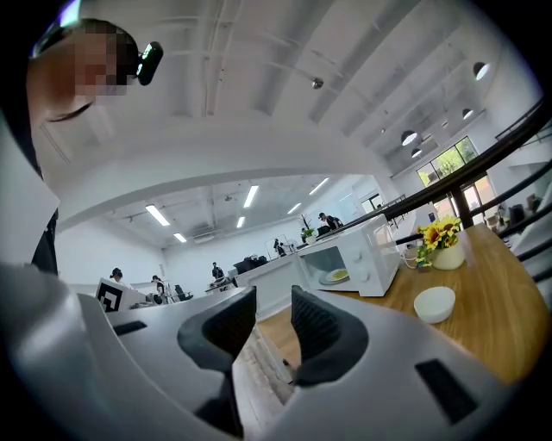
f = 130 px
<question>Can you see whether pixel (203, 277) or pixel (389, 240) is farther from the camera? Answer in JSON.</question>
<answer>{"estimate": "pixel (203, 277)"}</answer>
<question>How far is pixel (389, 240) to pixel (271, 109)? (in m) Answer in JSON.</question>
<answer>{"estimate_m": 2.9}</answer>
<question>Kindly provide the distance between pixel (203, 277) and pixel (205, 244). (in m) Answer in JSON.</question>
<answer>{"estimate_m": 1.5}</answer>
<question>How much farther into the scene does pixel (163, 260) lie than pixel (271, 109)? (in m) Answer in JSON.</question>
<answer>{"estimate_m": 2.5}</answer>
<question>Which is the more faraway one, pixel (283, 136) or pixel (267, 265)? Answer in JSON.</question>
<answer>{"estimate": "pixel (283, 136)"}</answer>
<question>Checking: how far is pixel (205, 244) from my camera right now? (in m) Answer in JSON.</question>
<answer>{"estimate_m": 5.4}</answer>
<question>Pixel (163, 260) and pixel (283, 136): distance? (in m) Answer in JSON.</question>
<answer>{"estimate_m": 6.6}</answer>
